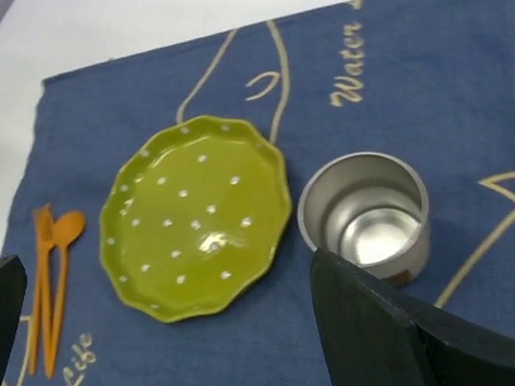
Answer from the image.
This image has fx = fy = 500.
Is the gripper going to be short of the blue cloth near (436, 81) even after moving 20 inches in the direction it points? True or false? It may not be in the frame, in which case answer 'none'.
False
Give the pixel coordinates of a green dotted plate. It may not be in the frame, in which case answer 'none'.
(198, 215)
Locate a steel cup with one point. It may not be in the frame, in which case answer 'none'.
(365, 215)
